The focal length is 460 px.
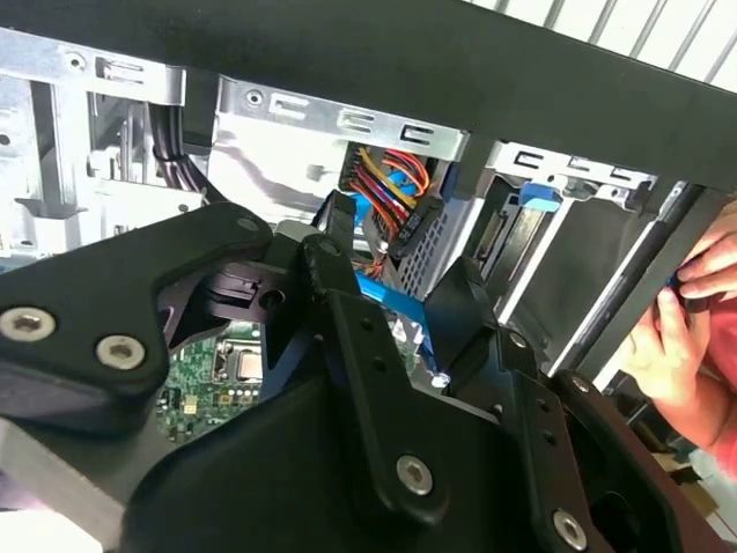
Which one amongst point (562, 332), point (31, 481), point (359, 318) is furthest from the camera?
point (562, 332)

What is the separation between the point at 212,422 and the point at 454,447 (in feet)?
1.358

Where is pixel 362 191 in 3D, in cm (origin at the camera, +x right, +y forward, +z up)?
(-0.2, 18.8, 3.5)

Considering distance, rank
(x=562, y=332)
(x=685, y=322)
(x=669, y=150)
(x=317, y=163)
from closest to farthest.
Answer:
1. (x=669, y=150)
2. (x=562, y=332)
3. (x=317, y=163)
4. (x=685, y=322)

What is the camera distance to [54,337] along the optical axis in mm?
63

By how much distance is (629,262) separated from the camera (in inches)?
8.65

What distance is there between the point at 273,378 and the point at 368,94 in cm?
9.1

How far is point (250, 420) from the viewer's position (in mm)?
71

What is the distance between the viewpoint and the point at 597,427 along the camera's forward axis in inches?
4.09

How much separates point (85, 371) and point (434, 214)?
0.123 m

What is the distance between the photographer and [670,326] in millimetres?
454

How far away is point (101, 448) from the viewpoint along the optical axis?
62 mm

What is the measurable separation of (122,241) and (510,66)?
0.414 feet

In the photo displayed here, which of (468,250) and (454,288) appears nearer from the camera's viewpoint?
(454,288)

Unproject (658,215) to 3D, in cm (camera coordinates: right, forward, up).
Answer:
(13.2, 20.6, 2.8)

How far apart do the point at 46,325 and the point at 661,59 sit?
430 mm

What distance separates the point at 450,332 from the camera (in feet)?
0.456

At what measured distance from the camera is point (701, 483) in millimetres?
2162

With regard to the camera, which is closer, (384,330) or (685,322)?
(384,330)

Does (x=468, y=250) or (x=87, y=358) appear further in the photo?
(x=468, y=250)

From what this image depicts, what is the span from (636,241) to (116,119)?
0.746ft

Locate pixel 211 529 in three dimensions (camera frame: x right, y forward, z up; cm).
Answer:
(-1.9, 5.4, -3.0)

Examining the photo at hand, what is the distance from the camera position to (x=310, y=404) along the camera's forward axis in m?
0.078
